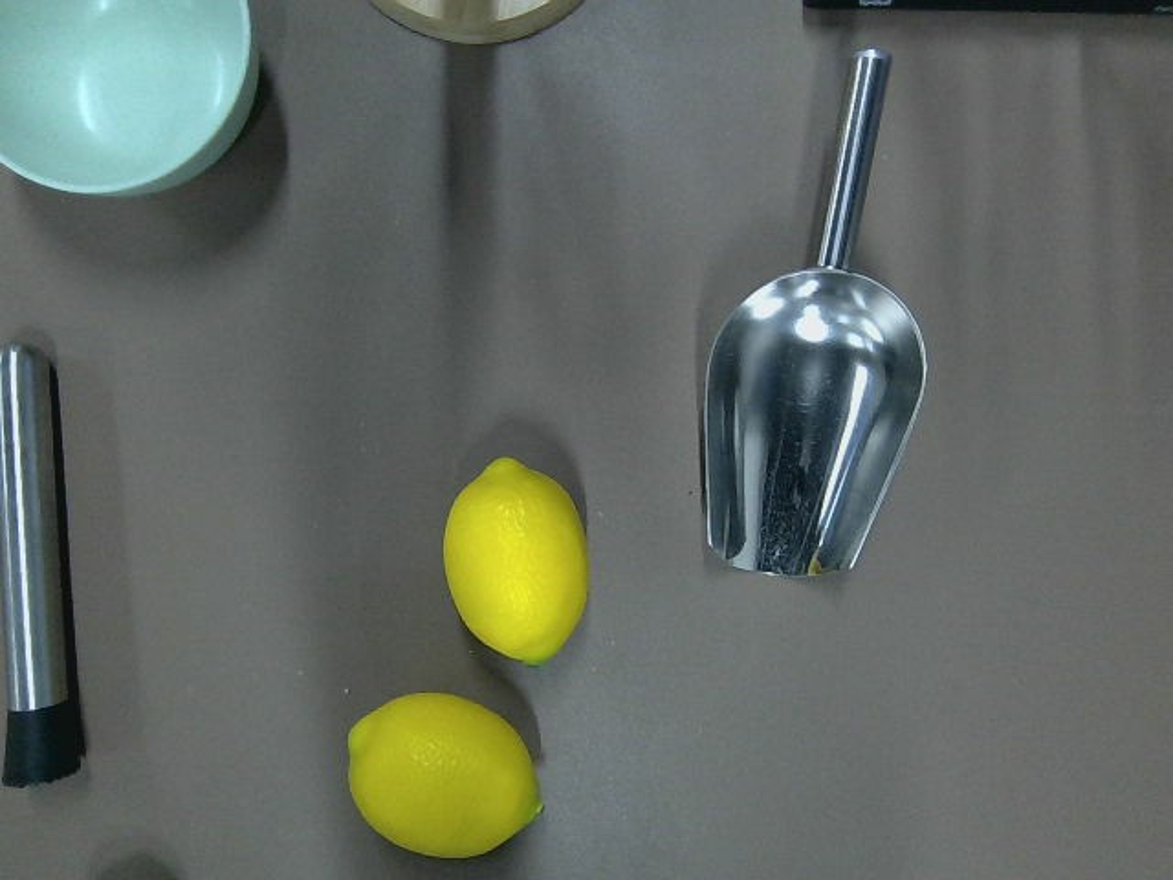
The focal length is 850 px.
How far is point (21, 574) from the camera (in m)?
0.398
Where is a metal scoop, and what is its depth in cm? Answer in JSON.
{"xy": [816, 362], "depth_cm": 37.9}
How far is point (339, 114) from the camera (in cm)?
41.6
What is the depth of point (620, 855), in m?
0.421
